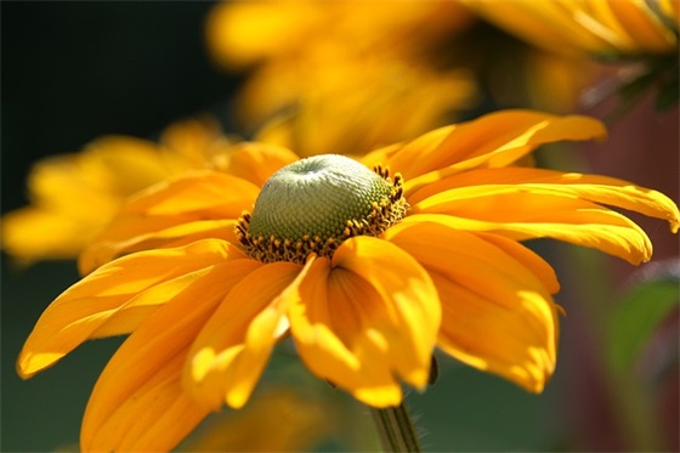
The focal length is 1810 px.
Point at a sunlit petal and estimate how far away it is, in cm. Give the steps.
Position in the image: (117, 300)
Edges: (17, 363), (224, 242)
Apparent size = √((224 − 17)² + (363 − 242)²) = 240 px
True size ≈ 3.1 cm
Distance = focal length × true size / apparent size = 1810 × 3.1 / 240 = 23.4 cm
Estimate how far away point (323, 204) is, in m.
0.244
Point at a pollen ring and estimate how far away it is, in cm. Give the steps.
Position in the image: (319, 208)
Edges: (237, 235), (402, 182)
Apparent size = √((402 − 237)² + (235 − 182)²) = 173 px
True size ≈ 2.3 cm
Distance = focal length × true size / apparent size = 1810 × 2.3 / 173 = 24.1 cm
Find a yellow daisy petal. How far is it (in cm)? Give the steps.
Position in the image: (481, 145)
Edges: (369, 166), (598, 120)
Apparent size = √((598 − 369)² + (166 − 120)²) = 234 px
True size ≈ 3.4 cm
Distance = focal length × true size / apparent size = 1810 × 3.4 / 234 = 26.3 cm
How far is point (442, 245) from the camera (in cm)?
22.6
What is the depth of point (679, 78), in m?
0.276
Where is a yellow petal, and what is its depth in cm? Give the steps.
Position in the image: (540, 219)
Edges: (417, 204), (647, 238)
Apparent size = √((647 − 417)² + (238 − 204)²) = 232 px
True size ≈ 3.0 cm
Distance = focal length × true size / apparent size = 1810 × 3.0 / 232 = 23.4 cm
